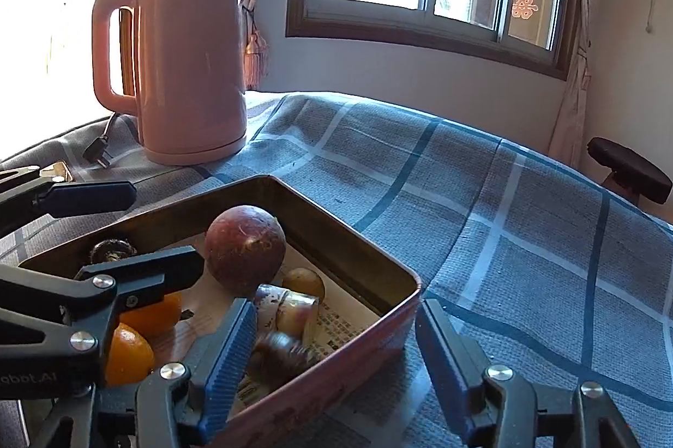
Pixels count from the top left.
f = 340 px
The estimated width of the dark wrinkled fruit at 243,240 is 0.05 m.
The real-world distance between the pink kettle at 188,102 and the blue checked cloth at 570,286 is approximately 0.41 m.
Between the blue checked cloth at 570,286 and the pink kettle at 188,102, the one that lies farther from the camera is the pink kettle.
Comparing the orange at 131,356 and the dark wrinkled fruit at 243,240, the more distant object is the dark wrinkled fruit.
